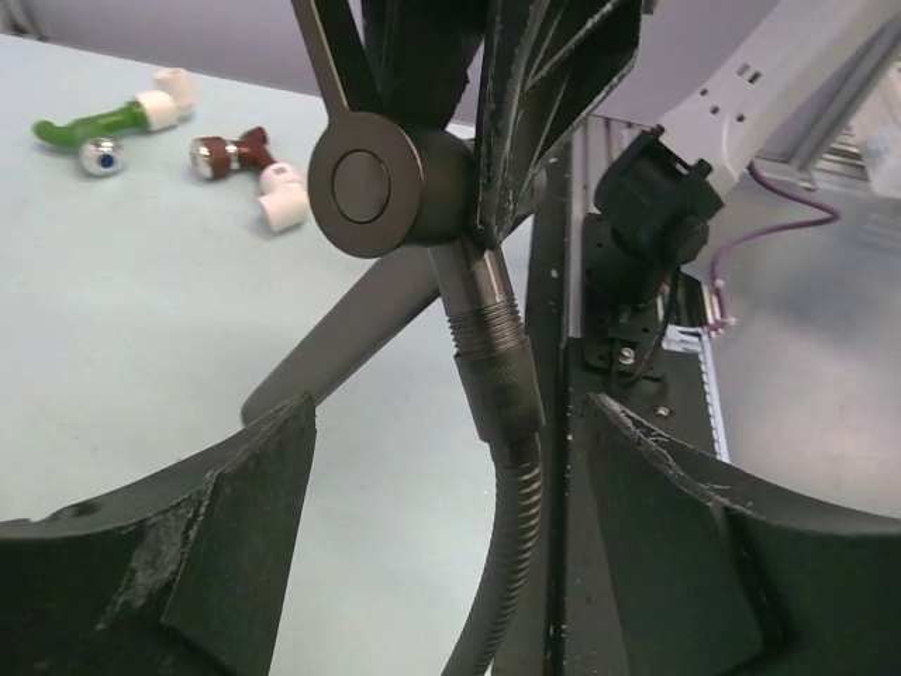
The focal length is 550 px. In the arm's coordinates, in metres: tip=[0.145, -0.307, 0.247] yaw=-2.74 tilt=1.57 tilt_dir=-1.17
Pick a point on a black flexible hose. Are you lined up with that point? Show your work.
Black flexible hose: at (517, 493)
Going straight down, the gripper lands at: (408, 617)
Gap right in the picture ≈ 0.023 m
Gap up in the picture ≈ -0.012 m (measured parallel to the ground, though from here the point appears above the landing spot)
Picture right, in the arm's axes = (cos(yaw), sin(yaw)) = (cos(-2.74), sin(-2.74)) = (-0.920, -0.391)
Picture up, in the arm's axes = (-sin(yaw), cos(yaw)) = (0.391, -0.920)
Move = gap right · picture right + gap up · picture up = 0.023 · (-0.920, -0.391) + (-0.012) · (0.391, -0.920) = (-0.026, 0.002) m
Goal = tip + move = (0.145, -0.307) + (-0.026, 0.002) = (0.119, -0.305) m
Length of the move = √((-0.026)² + 0.002²) = 0.026 m
Lined up (within 0.02 m)? 0.026 ≥ 0.02, so no
